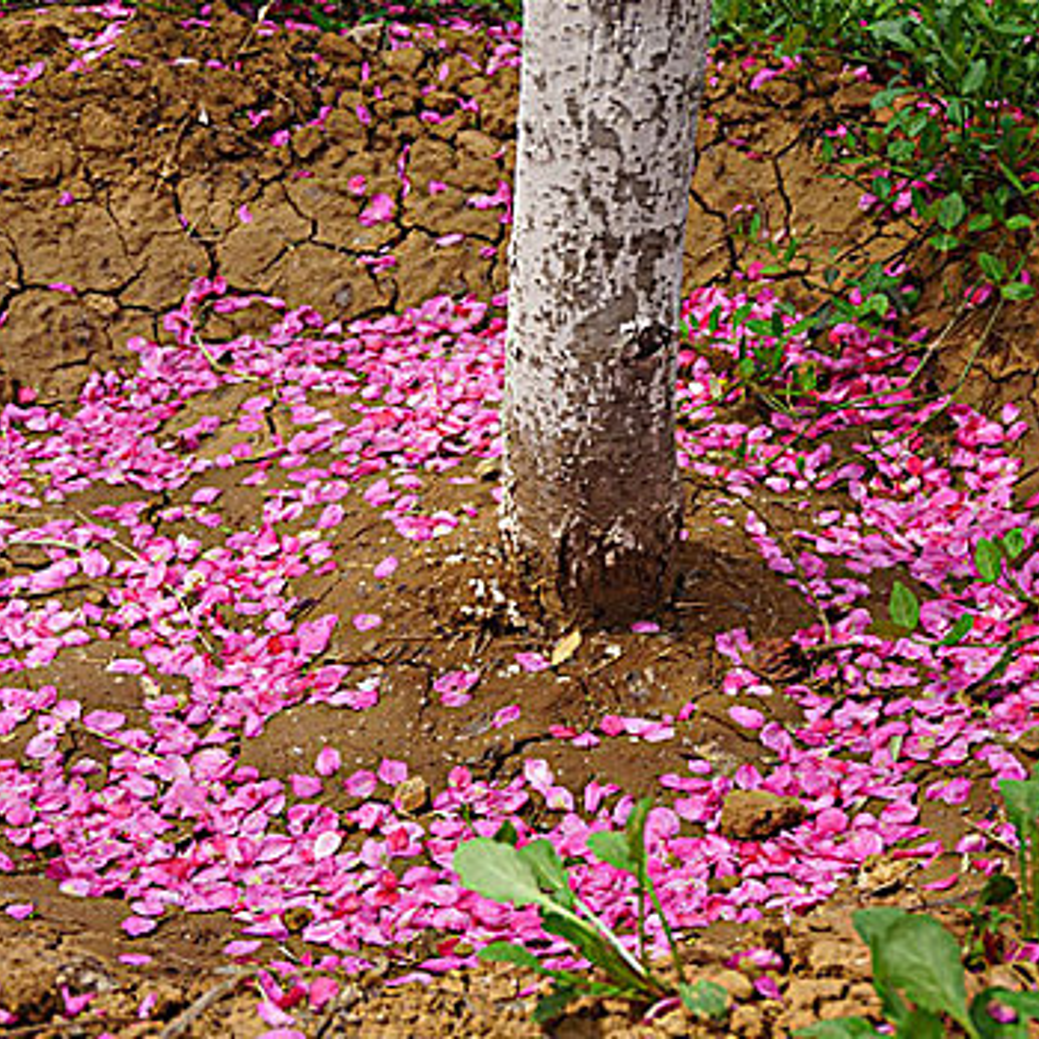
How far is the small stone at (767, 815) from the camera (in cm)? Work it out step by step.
Opposite edges: (719, 811), (802, 820)
Physical span ≈ 14.6 cm
Span in pixels = √((802 − 719)² + (820 − 811)²) = 83 px
Focal length ≈ 1270 px
Depth = focal length × physical span ÷ span in pixels = 1270 × 14.6 ÷ 83 = 223.4 cm
